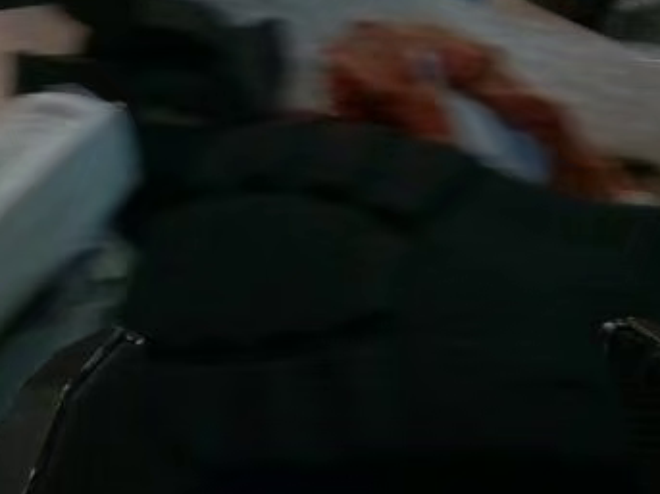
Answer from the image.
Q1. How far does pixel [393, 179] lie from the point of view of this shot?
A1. 18.5 centimetres.

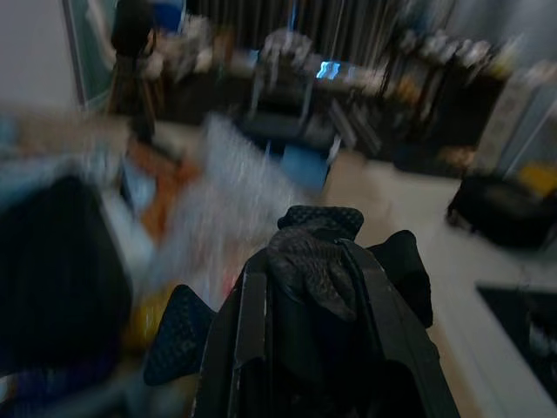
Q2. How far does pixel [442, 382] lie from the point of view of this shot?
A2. 6.4 centimetres.

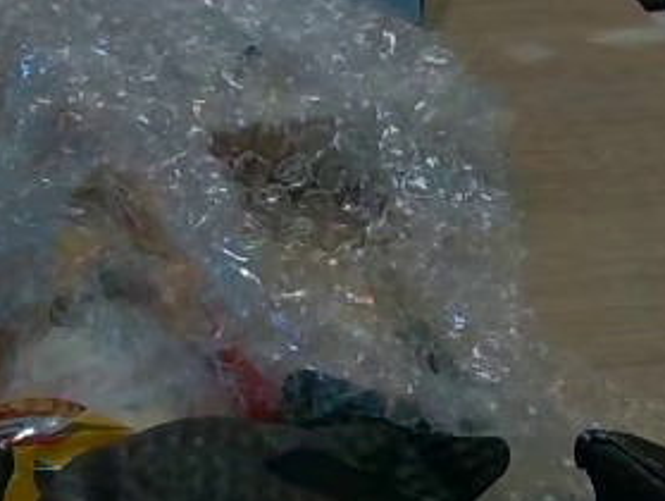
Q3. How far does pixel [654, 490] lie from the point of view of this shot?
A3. 9.4 centimetres.

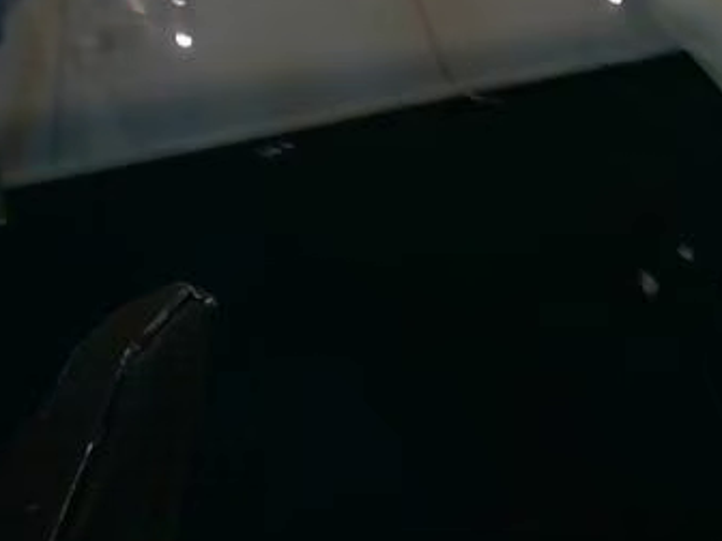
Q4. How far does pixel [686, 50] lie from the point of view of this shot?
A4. 120.4 centimetres.

